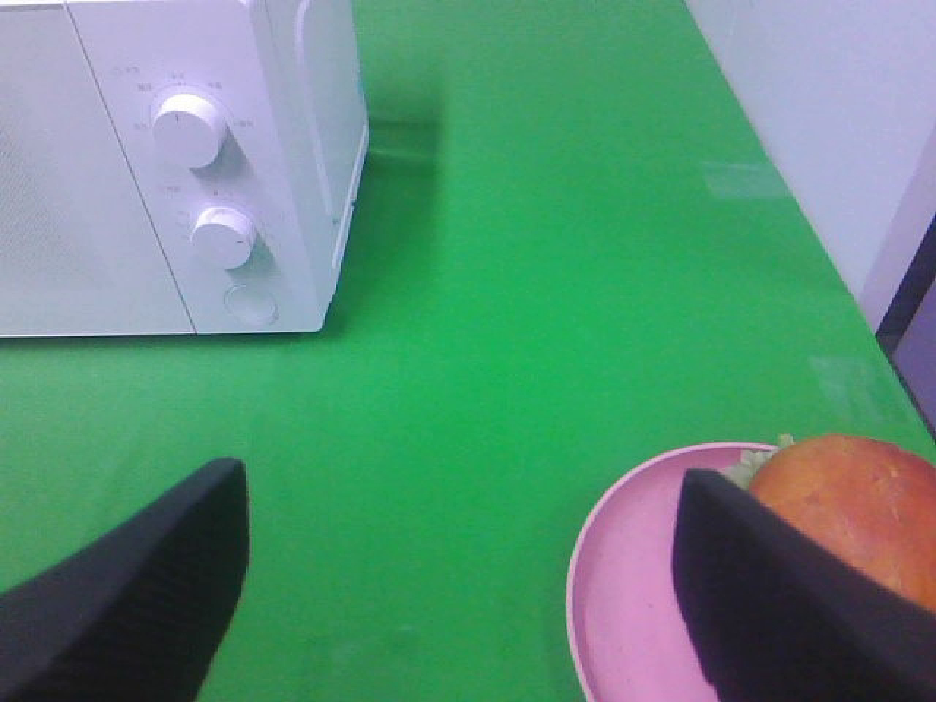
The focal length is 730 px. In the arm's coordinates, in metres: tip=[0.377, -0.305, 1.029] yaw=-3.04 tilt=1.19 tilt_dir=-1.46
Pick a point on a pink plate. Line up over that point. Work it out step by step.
Pink plate: pixel (629, 587)
Going straight down, the gripper lands: below the picture
Error right in the picture ≈ 0.088 m
Error up in the picture ≈ 0.125 m
Picture right, in the arm's axes = (cos(yaw), sin(yaw)) = (cos(-3.04), sin(-3.04)) = (-0.995, -0.101)
Picture up, in the arm's axes = (-sin(yaw), cos(yaw)) = (0.101, -0.995)
Move = error right × picture right + error up × picture up = 0.088 × (-0.995, -0.101) + 0.125 × (0.101, -0.995) = (-0.075, -0.133) m
New position = tip + move = (0.377, -0.305) + (-0.075, -0.133) = (0.302, -0.438) m
Distance to move = √((-0.075)² + (-0.133)²) = 0.153 m
Already lined up (within 0.02 m)? 0.153 ≥ 0.02, so no
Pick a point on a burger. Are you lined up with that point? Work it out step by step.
Burger: pixel (863, 505)
Going straight down, the gripper lands: below the picture
Error right in the picture ≈ 0.169 m
Error up in the picture ≈ 0.108 m
Picture right, in the arm's axes = (cos(yaw), sin(yaw)) = (cos(-3.04), sin(-3.04)) = (-0.995, -0.101)
Picture up, in the arm's axes = (-sin(yaw), cos(yaw)) = (0.101, -0.995)
Move = error right × picture right + error up × picture up = 0.169 × (-0.995, -0.101) + 0.108 × (0.101, -0.995) = (-0.157, -0.125) m
New position = tip + move = (0.377, -0.305) + (-0.157, -0.125) = (0.220, -0.430) m
Distance to move = √((-0.157)² + (-0.125)²) = 0.201 m
Lined up (within 0.02 m)? 0.201 ≥ 0.02, so no
